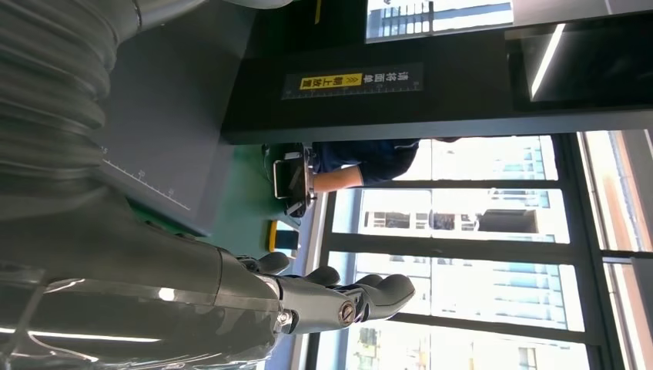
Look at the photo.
Q: The spot at (363,49) — depth? (Unit: m) No need to be exact.
A: 0.48 metres
Q: Estimate the camera's range to the spot at (363,79). (Unit: m) No need to be exact.
A: 0.46 metres
Q: Estimate how far from the lens the spot at (381,111) is. (Unit: m) No need to be exact.
A: 0.44 metres
Q: camera to the spot at (501,92) distance pls
(Unit: m) No need to be exact.
A: 0.40 metres
